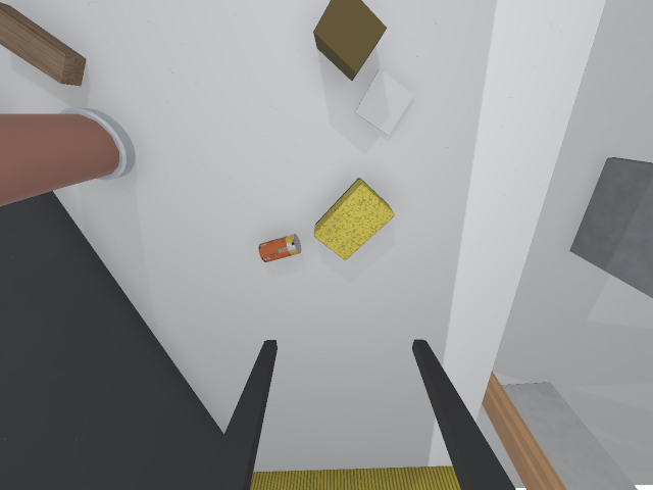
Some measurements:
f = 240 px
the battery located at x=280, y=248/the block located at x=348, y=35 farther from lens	The battery
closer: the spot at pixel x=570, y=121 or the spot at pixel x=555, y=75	The spot at pixel x=555, y=75
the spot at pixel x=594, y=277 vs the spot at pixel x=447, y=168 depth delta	110.7 cm
